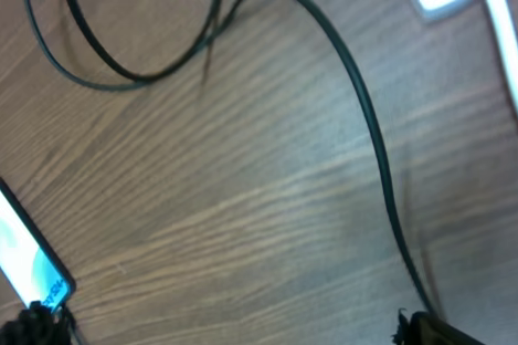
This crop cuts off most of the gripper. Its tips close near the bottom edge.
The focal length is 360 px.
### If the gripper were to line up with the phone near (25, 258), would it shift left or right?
left

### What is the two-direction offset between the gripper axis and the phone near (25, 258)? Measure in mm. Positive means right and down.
-228, 144

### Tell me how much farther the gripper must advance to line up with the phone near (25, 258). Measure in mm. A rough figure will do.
243

